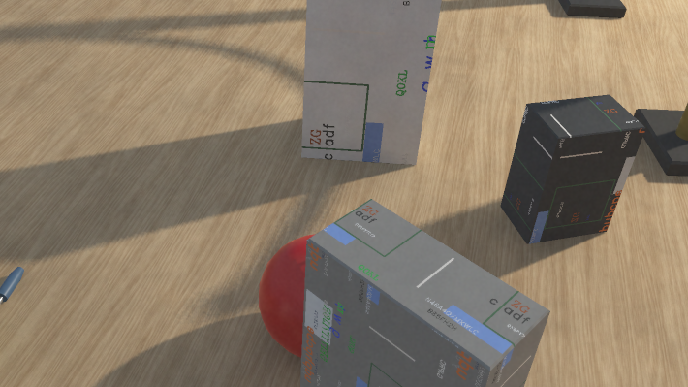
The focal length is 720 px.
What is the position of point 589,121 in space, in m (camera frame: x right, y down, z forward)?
(0.166, -0.049, 0.493)

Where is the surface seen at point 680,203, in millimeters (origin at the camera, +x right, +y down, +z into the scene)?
(269, 8, 586)

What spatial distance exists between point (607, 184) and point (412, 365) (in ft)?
1.010

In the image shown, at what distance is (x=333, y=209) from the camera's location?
0.551m

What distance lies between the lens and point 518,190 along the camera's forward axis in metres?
0.535

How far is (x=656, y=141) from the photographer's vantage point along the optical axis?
24.84 inches

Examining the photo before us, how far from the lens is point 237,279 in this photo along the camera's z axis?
0.488 m

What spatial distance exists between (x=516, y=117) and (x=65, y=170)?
1.306ft

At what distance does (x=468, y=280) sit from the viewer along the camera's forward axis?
0.266 m

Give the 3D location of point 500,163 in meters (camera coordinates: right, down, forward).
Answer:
(0.132, -0.025, 0.613)

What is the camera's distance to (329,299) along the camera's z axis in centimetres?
28.5

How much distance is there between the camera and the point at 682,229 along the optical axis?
0.560 meters

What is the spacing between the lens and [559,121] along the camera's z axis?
491mm

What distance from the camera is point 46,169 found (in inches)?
22.34
